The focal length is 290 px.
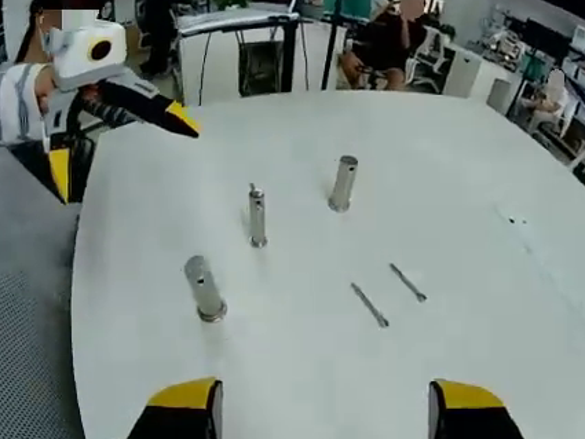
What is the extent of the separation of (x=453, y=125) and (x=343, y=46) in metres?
1.775

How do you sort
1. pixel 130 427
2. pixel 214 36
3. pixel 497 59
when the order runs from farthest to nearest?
1. pixel 497 59
2. pixel 214 36
3. pixel 130 427

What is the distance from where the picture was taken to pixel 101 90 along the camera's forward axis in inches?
9.55

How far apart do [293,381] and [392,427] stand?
0.287 feet

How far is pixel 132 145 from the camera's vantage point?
0.435m

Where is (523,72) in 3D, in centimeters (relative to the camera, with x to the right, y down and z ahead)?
(284.6, -202.2, 248.1)

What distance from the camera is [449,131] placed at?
0.569 m

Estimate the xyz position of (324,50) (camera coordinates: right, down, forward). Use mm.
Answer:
(205, -1231, 1847)

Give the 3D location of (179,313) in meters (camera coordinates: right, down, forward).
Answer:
(-0.101, 0.080, 0.234)

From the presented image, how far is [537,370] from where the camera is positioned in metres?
0.194

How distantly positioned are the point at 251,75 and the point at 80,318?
248.5 centimetres

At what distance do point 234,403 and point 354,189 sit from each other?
0.944 ft

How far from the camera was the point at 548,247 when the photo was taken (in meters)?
0.333

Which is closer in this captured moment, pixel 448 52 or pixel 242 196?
pixel 242 196

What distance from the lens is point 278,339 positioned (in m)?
0.224

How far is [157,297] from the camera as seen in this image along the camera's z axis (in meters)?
0.243

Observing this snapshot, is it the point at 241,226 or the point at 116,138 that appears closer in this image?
the point at 241,226

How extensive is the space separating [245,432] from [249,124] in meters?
0.451

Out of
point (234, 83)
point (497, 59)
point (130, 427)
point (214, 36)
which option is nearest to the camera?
point (130, 427)

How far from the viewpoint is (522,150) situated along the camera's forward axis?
59.6 centimetres

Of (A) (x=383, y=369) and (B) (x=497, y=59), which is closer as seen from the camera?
(A) (x=383, y=369)

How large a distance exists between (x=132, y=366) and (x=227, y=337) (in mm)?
89

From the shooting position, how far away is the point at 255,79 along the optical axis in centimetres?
233.1
